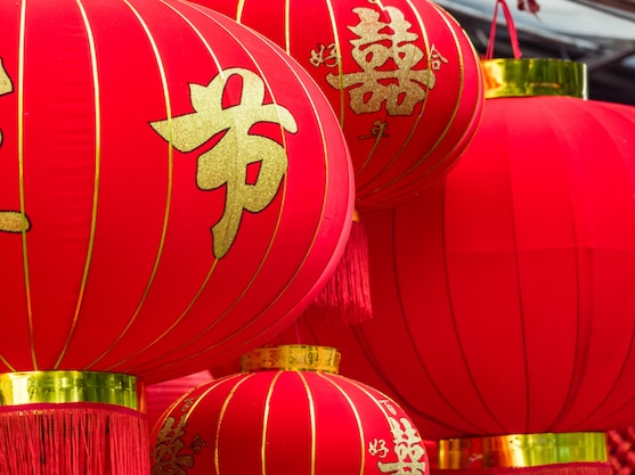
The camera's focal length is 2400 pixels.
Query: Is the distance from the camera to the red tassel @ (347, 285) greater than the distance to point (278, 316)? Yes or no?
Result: Yes
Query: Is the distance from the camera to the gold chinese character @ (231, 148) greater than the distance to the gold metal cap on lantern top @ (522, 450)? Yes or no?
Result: No
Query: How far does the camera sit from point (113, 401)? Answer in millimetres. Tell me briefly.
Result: Along the camera's viewing axis, point (113, 401) is 2176 mm out.
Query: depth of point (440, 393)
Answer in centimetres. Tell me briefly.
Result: Point (440, 393) is at a depth of 275.9 cm.
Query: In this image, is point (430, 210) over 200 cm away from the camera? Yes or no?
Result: Yes
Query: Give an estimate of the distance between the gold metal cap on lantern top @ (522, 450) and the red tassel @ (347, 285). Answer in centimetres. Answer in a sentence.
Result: A string stretched from the gold metal cap on lantern top @ (522, 450) to the red tassel @ (347, 285) would measure 39.1 cm.
